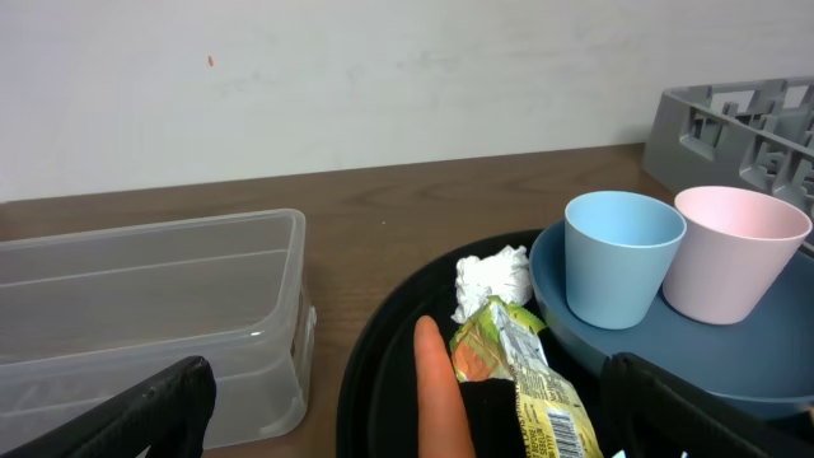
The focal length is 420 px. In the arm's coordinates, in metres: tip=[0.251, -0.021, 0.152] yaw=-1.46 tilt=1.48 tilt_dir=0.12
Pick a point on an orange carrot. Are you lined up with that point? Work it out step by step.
Orange carrot: at (445, 439)
Going straight down, the gripper lands: below the picture
Offset right in the picture ≈ 0.013 m
Offset up in the picture ≈ 0.067 m
Picture right, in the arm's axes = (cos(yaw), sin(yaw)) = (cos(-1.46), sin(-1.46)) = (0.111, -0.994)
Picture up, in the arm's axes = (-sin(yaw), cos(yaw)) = (0.994, 0.111)
Move = offset right × picture right + offset up × picture up = 0.013 × (0.111, -0.994) + 0.067 × (0.994, 0.111) = (0.068, -0.005) m
Goal = tip + move = (0.251, -0.021) + (0.068, -0.005) = (0.319, -0.026) m
Distance to move = √(0.068² + (-0.005)²) = 0.068 m
Lined up (within 0.02 m)? 0.068 ≥ 0.02, so no
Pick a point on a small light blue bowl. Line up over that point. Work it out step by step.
Small light blue bowl: at (626, 229)
Going straight down, the gripper lands: below the picture
Offset right in the picture ≈ 0.161 m
Offset up in the picture ≈ 0.204 m
Picture right, in the arm's axes = (cos(yaw), sin(yaw)) = (cos(-1.46), sin(-1.46)) = (0.111, -0.994)
Picture up, in the arm's axes = (-sin(yaw), cos(yaw)) = (0.994, 0.111)
Move = offset right × picture right + offset up × picture up = 0.161 × (0.111, -0.994) + 0.204 × (0.994, 0.111) = (0.221, -0.137) m
Goal = tip + move = (0.251, -0.021) + (0.221, -0.137) = (0.472, -0.158) m
Distance to move = √(0.221² + (-0.137)²) = 0.260 m
Lined up before moving (within 0.02 m)? 0.260 ≥ 0.02, so no
